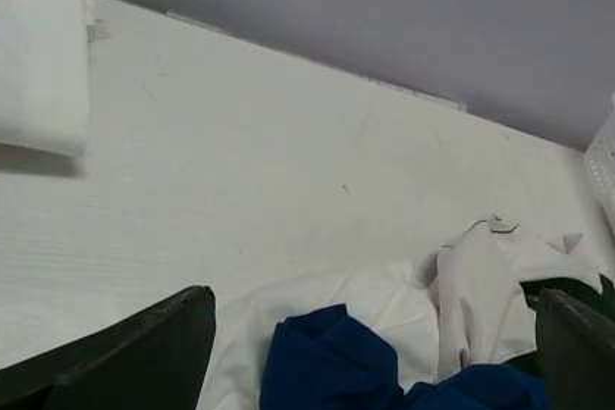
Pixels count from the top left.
Operator: how far ahead of the gripper tips is the white cloth at (11, 46) along its axis
Robot: roughly 27.0 centimetres
Operator: What's the left-right separation from the fingertips to the white cloth at (11, 46)?
Robot: 26.2 centimetres to the left
